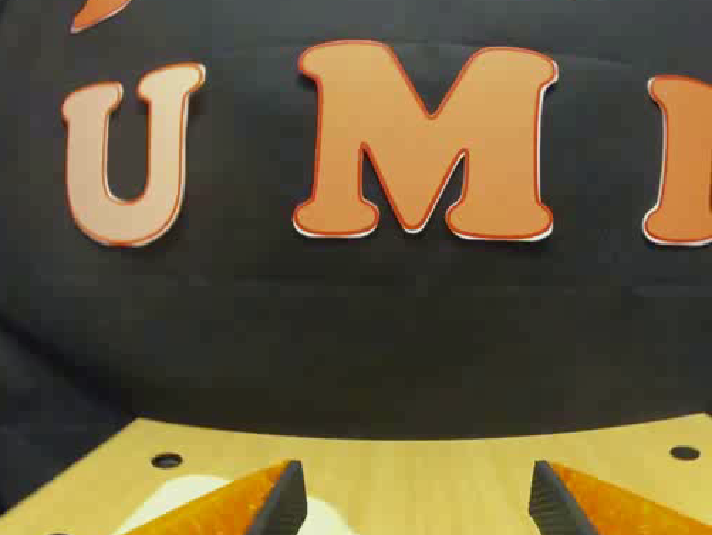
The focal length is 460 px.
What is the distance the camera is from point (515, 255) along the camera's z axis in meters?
0.624

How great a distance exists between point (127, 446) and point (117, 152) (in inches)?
22.52

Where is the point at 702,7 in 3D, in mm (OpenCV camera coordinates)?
(563, -515, 477)

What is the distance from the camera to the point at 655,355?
61.2 cm

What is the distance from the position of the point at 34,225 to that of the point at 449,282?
29.43 inches

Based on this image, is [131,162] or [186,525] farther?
[131,162]

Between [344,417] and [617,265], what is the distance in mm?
520

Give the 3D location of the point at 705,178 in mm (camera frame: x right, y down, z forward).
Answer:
(533, -162, 537)

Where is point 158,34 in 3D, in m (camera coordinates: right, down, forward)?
(-0.338, -0.428, 0.607)

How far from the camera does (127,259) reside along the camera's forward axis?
69.2 cm

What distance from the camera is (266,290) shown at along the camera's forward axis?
2.232 ft

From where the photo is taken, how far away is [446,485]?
606 mm

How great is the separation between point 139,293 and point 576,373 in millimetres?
730

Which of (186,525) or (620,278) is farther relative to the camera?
(620,278)

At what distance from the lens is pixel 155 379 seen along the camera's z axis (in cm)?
73.9

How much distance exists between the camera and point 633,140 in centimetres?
55.6

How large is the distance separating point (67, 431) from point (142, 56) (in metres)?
0.802

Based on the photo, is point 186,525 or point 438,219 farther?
point 438,219

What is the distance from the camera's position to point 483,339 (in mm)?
658

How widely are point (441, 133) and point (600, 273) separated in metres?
0.334

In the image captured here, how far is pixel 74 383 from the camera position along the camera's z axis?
0.742 metres
